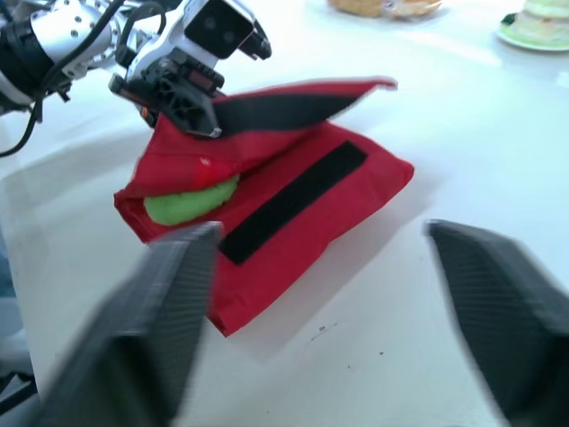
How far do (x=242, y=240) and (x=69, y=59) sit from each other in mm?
244

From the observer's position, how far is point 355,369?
196mm

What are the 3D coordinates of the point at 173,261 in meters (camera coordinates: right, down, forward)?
(-0.023, 0.010, 0.071)

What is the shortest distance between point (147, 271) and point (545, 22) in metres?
0.560

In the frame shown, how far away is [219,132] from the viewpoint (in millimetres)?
227

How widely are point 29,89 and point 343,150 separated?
0.300 m

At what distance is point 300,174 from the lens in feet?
0.803

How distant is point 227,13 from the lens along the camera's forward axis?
260 millimetres

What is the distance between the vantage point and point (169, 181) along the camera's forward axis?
0.759 ft

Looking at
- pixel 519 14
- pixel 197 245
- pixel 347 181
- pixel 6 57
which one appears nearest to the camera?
pixel 197 245

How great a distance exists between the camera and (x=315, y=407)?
0.184 meters

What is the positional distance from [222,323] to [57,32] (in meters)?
0.297

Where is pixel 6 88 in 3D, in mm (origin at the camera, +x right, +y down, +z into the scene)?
(-255, -115, 318)

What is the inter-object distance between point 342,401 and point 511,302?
0.485 ft

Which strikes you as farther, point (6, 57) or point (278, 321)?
point (6, 57)

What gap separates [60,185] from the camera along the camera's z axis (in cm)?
35.5

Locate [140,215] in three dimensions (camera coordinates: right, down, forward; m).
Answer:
(-0.107, 0.001, 0.260)

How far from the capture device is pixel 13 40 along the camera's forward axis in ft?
0.987

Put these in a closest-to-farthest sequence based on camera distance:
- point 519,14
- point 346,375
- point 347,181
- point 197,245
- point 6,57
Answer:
point 197,245 < point 346,375 < point 347,181 < point 6,57 < point 519,14

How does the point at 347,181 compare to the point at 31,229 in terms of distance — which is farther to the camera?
the point at 31,229

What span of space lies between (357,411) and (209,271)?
14.0 centimetres

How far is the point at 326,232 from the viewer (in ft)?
0.740
